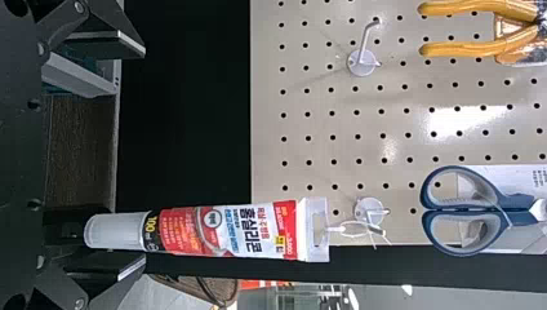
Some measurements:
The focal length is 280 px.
**Is the point at column 181, row 114 nearer the camera than the hanging sealant tube at column 219, row 231 is? (Y/N)**
N

**I need to know: is the point at column 297, row 128 nearer the camera than the point at column 450, row 206 is? (Y/N)**
N

**Does the gap between the lens and the point at column 101, row 98 exceed 0.73 metres? (Y/N)**
N

